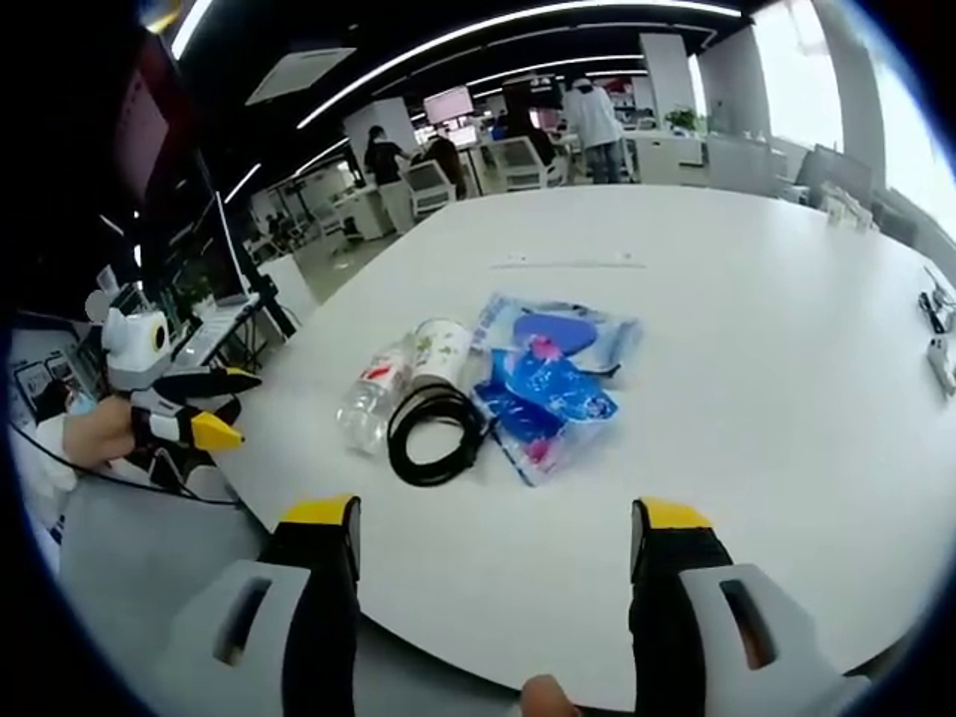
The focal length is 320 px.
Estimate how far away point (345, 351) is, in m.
0.515
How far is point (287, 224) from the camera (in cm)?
455.5
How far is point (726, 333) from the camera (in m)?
0.317
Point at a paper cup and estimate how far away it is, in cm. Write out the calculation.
Position in the image: (442, 342)
Opposite edges: (415, 351), (467, 353)
Apparent size = √((467 − 415)² + (353 − 351)²) = 52 px
Real size ≈ 6.0 cm
Distance = focal length × real size / apparent size = 320 × 6.0 / 52 = 36.9 cm
